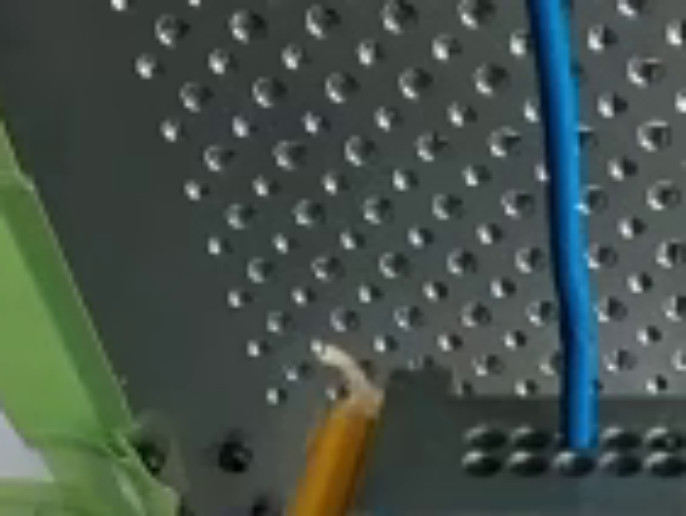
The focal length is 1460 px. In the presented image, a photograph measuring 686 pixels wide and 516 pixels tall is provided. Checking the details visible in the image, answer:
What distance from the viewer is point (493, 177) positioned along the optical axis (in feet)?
1.274

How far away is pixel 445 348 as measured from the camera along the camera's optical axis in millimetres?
431

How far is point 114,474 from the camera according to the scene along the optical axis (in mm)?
493

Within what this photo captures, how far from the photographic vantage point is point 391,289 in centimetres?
42.1

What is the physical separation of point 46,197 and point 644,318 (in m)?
0.169

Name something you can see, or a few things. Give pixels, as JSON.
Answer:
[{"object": "dark grey rectangular connector", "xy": [615, 494]}]

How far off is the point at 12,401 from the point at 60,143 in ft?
0.349

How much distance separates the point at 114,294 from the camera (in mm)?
441

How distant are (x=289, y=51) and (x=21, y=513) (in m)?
0.221

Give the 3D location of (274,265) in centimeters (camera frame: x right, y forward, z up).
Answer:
(-1.9, 42.5, -0.2)

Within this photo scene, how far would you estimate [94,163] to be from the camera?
41.1 centimetres

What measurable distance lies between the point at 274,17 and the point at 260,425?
0.151 m

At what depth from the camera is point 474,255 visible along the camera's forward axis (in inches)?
16.18

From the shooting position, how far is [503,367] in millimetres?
432

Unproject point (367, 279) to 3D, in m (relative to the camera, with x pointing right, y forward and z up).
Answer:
(0.007, 0.420, -0.006)
